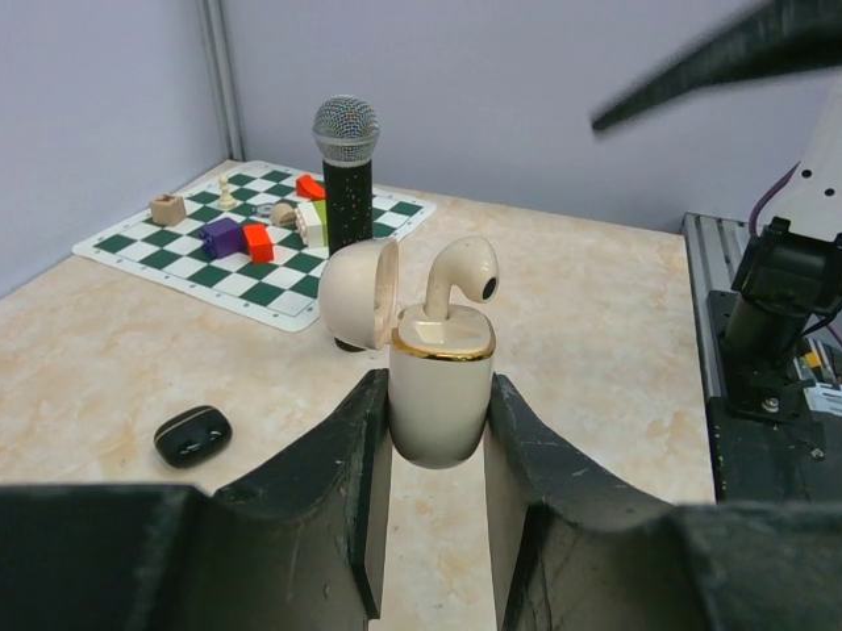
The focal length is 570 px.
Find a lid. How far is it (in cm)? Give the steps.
Pixel: (358, 285)
Edge pixels: (354, 345), (360, 242)
Apparent span = √((360 − 354)² + (345 − 242)²) = 103 px
True span ≈ 2.1 cm
Depth = focal length × true span / apparent span = 570 × 2.1 / 103 = 11.6 cm
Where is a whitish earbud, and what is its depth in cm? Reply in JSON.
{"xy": [466, 268], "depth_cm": 11.6}
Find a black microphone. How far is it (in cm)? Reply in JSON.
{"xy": [346, 128], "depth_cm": 42.1}
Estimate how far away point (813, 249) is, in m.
0.458
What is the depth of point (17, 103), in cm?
59.3
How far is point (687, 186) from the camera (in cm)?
79.3
